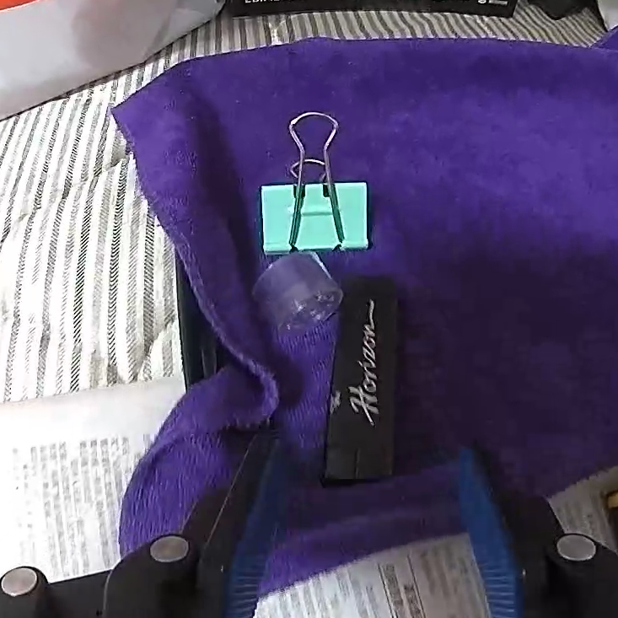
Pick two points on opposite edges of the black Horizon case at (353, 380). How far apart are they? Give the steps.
Physical span ≈ 2.1 cm
Edges: (331, 379), (395, 382)
Span in pixels = √((395 − 331)² + (382 − 379)²) = 64 px
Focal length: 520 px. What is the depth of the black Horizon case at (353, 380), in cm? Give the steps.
Distance = focal length × physical span / span in pixels = 520 × 2.1 / 64 = 17.1 cm
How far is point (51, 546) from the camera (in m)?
0.14
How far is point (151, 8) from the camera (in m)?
0.24
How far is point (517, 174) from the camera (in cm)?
24.2
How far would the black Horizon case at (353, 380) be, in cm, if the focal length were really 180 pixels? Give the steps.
Distance = focal length × physical span / span in pixels = 180 × 2.1 / 64 = 5.9 cm
